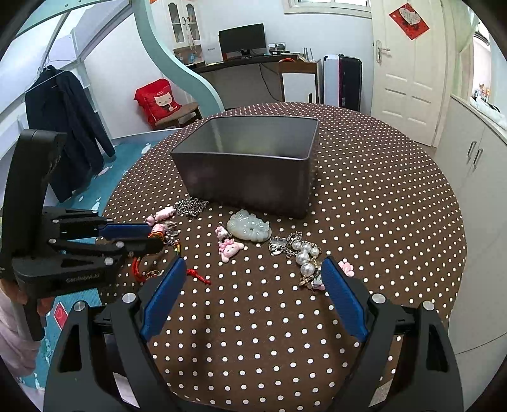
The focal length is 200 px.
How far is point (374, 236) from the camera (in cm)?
16.0
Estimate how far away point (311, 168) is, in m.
0.162
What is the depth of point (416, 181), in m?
0.199
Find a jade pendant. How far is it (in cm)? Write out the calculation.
Position in the image: (250, 227)
Edges: (229, 218), (269, 238)
Apparent span = √((269 − 229)² + (238 − 218)²) = 45 px
Physical span ≈ 4.4 cm
Distance = focal length × physical span / apparent span = 200 × 4.4 / 45 = 19.6 cm
